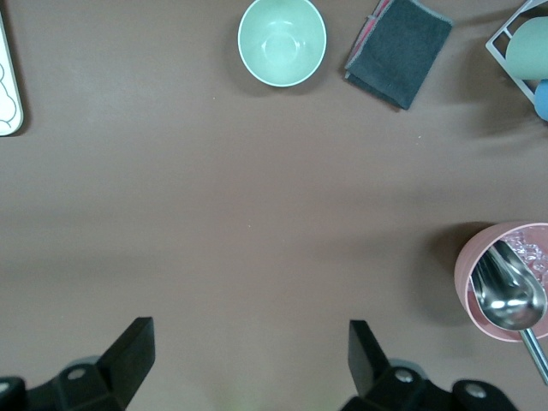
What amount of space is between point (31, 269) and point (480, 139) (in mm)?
783

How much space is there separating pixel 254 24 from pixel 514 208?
52.0 centimetres

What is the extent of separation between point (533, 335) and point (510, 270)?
0.335 ft

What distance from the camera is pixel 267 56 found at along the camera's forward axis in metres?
0.492

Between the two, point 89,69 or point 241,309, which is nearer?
point 89,69

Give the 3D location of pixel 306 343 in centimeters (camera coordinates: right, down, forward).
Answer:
(5.7, 25.2, 60.9)

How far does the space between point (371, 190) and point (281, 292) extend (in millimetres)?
234

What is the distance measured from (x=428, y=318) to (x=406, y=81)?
0.416m

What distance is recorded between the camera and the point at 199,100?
509 mm

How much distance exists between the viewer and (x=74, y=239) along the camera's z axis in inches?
21.69

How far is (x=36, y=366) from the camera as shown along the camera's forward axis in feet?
1.969

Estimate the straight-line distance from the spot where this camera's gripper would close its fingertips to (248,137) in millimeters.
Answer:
399

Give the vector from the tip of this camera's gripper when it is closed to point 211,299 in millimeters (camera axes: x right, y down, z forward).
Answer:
(-102, 103, 419)

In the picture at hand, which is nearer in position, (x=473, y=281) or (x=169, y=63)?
(x=169, y=63)

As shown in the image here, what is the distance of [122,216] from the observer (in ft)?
1.788

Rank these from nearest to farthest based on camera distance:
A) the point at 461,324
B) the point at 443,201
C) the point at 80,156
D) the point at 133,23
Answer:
1. the point at 133,23
2. the point at 80,156
3. the point at 443,201
4. the point at 461,324

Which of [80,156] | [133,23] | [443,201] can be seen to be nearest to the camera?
[133,23]

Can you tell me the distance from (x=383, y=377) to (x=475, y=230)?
55.9 cm

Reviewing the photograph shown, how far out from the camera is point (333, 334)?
0.606m

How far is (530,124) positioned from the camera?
53.3 centimetres

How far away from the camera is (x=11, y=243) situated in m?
0.549

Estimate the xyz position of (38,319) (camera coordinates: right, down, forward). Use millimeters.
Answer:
(-421, 200, 581)

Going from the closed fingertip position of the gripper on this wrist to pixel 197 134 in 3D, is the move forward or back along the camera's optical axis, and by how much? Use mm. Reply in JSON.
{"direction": "forward", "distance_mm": 356}

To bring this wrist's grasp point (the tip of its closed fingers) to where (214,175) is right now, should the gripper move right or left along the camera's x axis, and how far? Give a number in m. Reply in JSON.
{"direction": "left", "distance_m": 0.089}

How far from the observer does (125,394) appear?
0.396 feet

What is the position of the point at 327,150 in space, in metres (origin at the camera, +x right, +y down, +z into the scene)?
(0.082, -0.091, 0.532)

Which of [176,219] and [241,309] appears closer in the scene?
[176,219]
